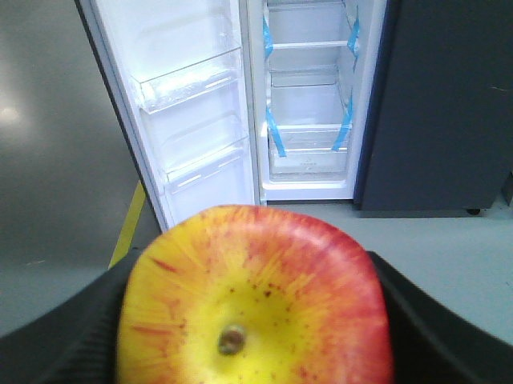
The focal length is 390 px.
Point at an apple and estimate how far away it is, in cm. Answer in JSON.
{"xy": [248, 295], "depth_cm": 8.9}
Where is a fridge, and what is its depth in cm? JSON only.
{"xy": [241, 96], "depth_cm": 111.9}
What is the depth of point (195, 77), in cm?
98.5
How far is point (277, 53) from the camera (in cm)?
161.8
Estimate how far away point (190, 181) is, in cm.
118.2
